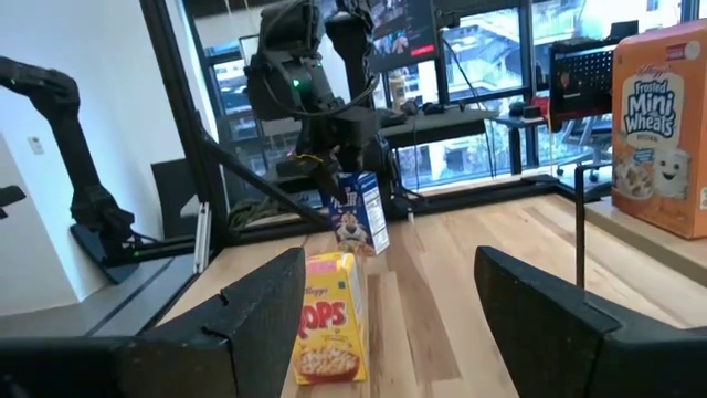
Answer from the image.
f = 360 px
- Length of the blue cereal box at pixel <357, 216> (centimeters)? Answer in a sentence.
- The estimated length of the blue cereal box at pixel <357, 216> is 12.6 centimeters.
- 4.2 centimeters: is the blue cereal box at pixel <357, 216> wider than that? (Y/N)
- Y
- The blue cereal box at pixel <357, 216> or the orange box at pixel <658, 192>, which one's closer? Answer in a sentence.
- Of the orange box at pixel <658, 192> and the blue cereal box at pixel <357, 216>, nearest the camera position is the orange box.
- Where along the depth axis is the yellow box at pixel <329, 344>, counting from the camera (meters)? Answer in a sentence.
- The yellow box at pixel <329, 344> is at a depth of 0.346 meters.
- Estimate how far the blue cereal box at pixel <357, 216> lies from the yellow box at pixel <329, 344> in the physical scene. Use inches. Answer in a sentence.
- The distance separating the yellow box at pixel <329, 344> and the blue cereal box at pixel <357, 216> is roughly 8.6 inches.
